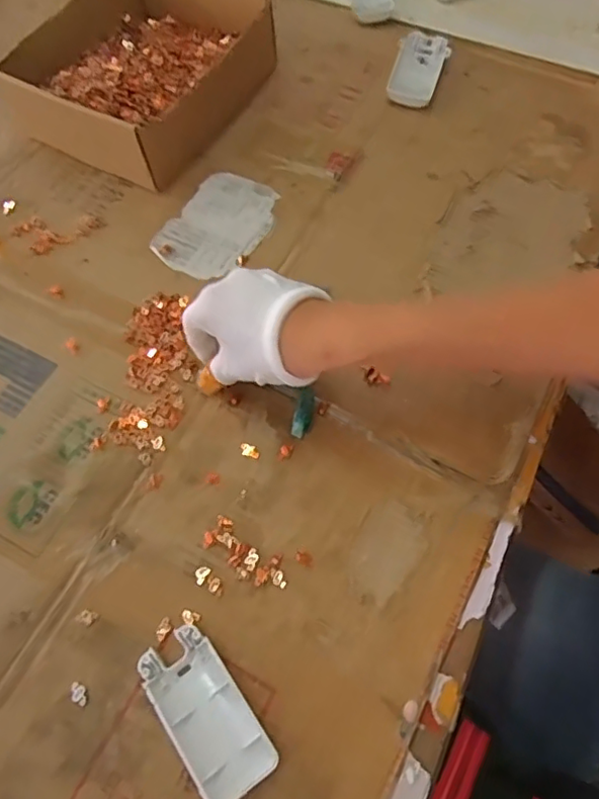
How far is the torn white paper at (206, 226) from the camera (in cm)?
53.3
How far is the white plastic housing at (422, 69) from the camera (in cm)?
60.1
